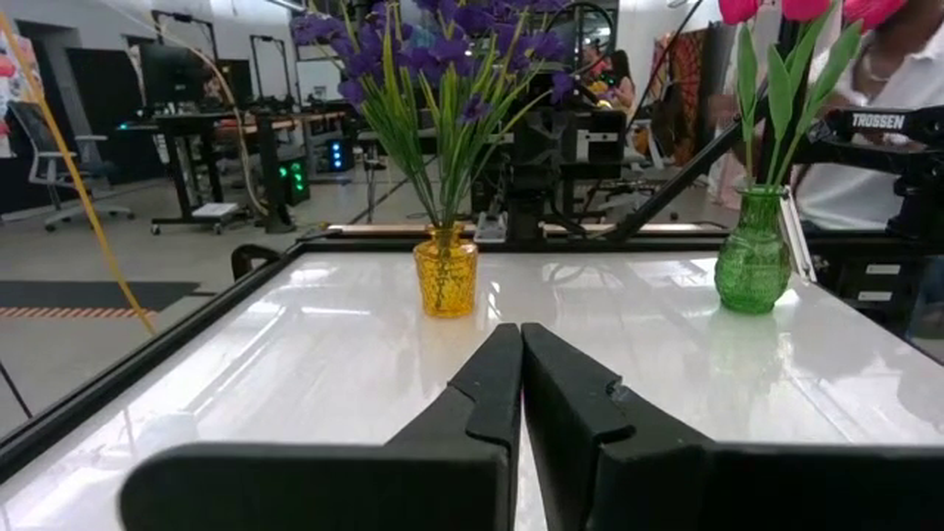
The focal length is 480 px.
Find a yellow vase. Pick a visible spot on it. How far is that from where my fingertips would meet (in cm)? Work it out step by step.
Where the fingertips would meet: pixel (520, 354), depth ~ 11.0 cm
Yellow vase: pixel (446, 273), depth ~ 52.7 cm
Forward = object depth - fingertip depth = 52.7 - 11.0 = 41.7 cm
Right of the fingertips ~ -4.3 cm
Down from the fingertips ~ -1.6 cm
Total distance = sqrt(forward**2 + right**2 + down**2) = sqrt(41.7**2 + (-4.3)**2 + (-1.6)**2) = 42.0 cm
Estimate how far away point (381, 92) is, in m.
0.444
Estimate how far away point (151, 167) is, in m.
5.212
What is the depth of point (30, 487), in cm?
32.3
